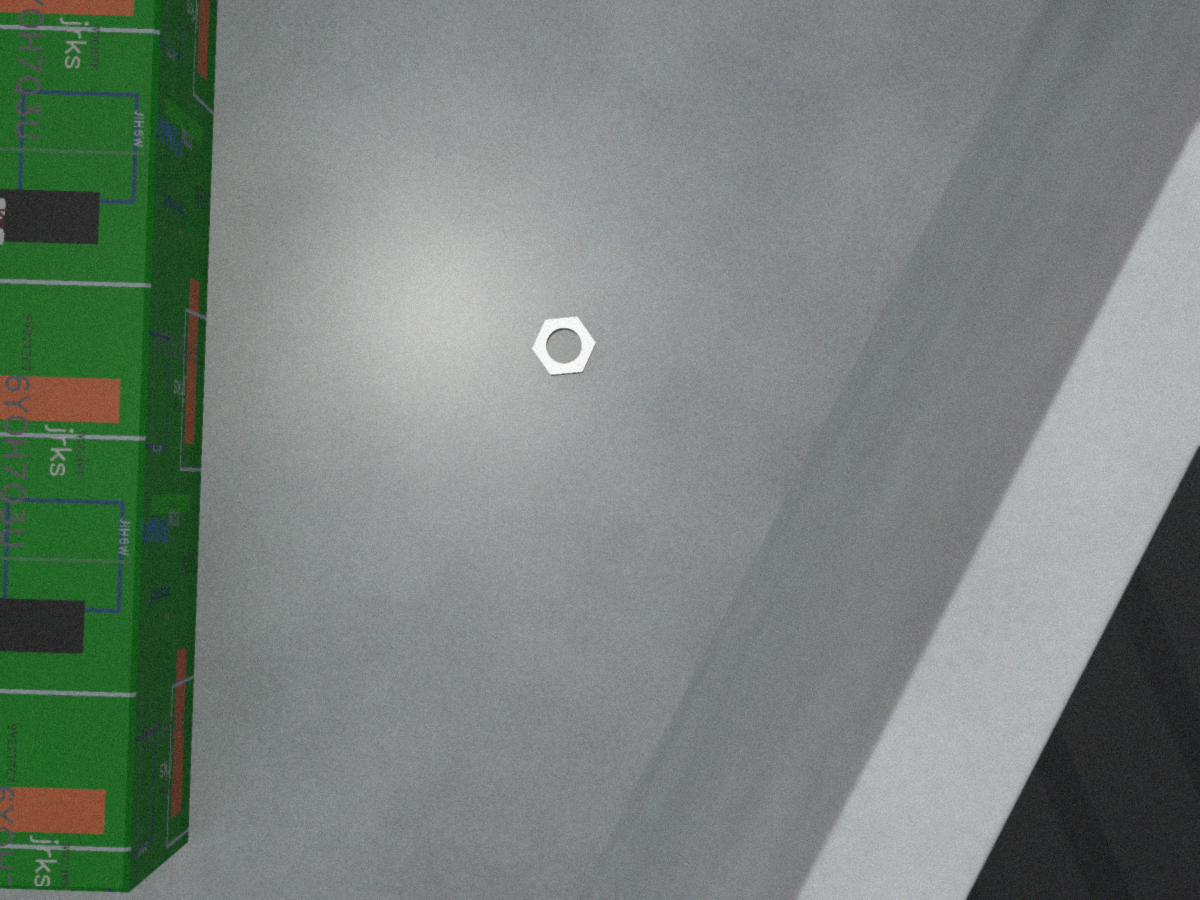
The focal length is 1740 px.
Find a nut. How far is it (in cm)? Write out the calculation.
Location: (552, 329)
Edge pixels: (533, 349), (594, 343)
Apparent size = √((594 - 533)² + (349 - 343)²) = 61 px
True size ≈ 1.1 cm
Distance = focal length × true size / apparent size = 1740 × 1.1 / 61 = 31.4 cm
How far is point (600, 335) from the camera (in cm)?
31.1
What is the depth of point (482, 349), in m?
0.311
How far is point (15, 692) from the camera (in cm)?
27.0
